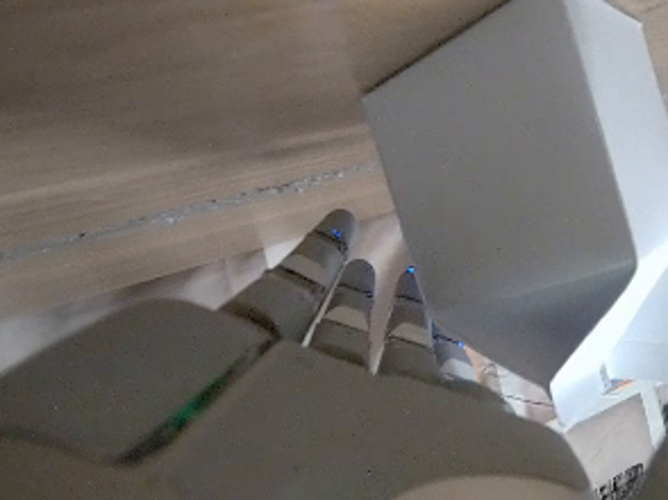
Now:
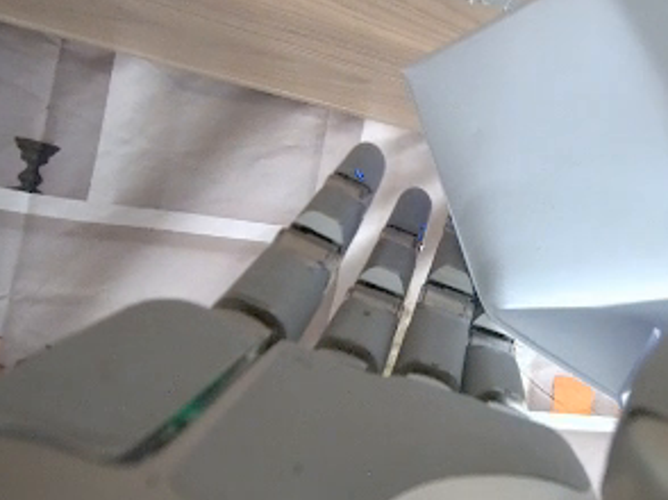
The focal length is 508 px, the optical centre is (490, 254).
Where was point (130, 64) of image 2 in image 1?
[0, 328]
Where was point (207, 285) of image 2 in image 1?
hidden
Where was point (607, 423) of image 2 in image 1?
[610, 398]
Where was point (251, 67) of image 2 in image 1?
[123, 278]
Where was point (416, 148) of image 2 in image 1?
hidden
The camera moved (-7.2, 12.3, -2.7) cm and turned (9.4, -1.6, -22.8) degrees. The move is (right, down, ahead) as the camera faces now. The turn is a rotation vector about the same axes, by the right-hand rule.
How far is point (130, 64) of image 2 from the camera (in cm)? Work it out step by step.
In image 1: (0, 328)
Lens distortion: small, but non-square pixels can throw off triangulation
Depth ≈ 46.5 cm
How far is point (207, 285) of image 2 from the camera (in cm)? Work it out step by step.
In image 1: hidden, so can't triangulate
Depth ≈ 47.4 cm
